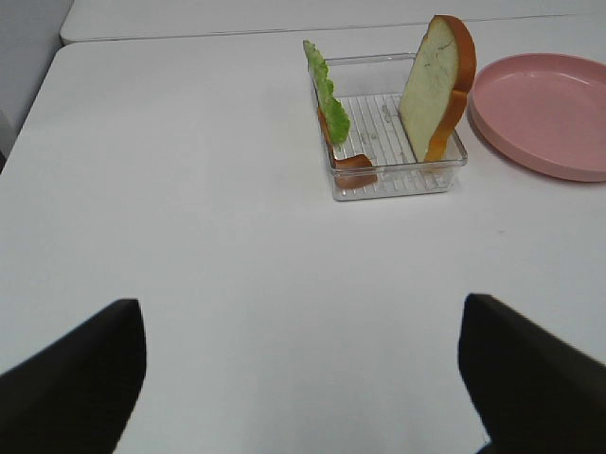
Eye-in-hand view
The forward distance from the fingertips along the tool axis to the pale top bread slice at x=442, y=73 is 36 cm.
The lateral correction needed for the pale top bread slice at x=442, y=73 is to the right.
